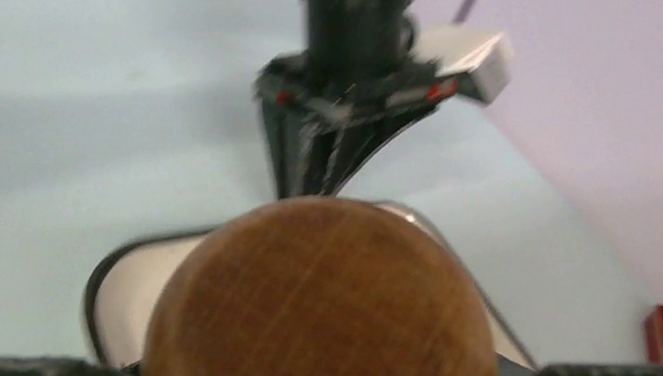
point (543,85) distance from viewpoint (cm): 62.4
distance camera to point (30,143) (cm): 27.6
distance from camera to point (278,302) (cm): 6.2
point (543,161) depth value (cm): 63.8
